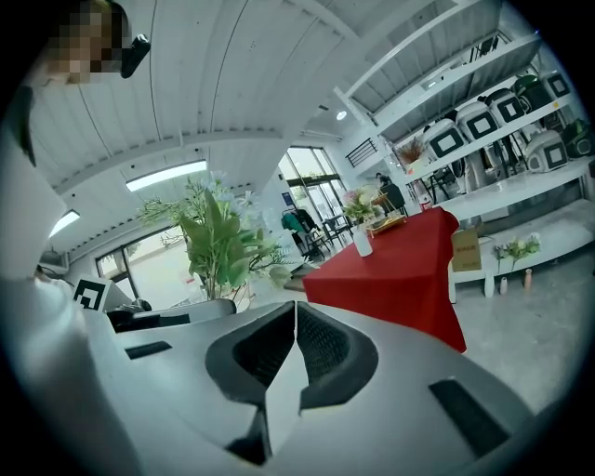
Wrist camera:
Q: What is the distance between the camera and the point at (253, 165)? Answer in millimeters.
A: 2800
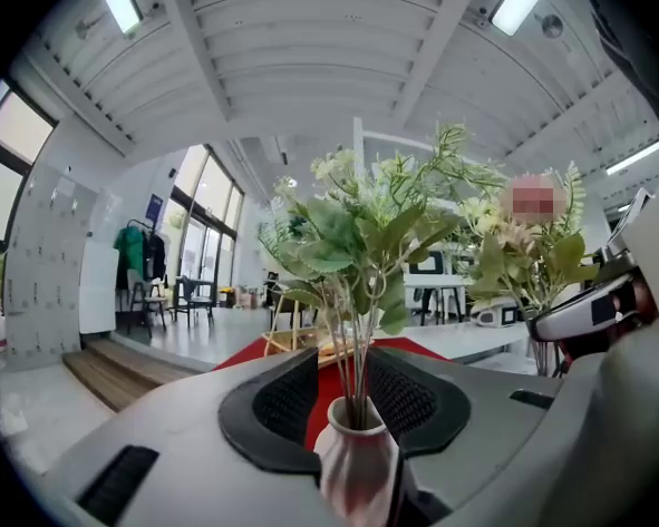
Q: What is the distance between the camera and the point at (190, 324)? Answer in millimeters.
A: 2238
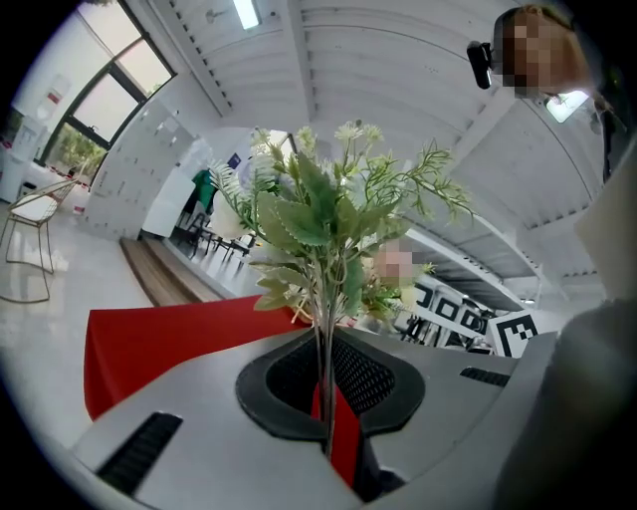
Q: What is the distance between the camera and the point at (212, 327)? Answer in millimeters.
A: 268
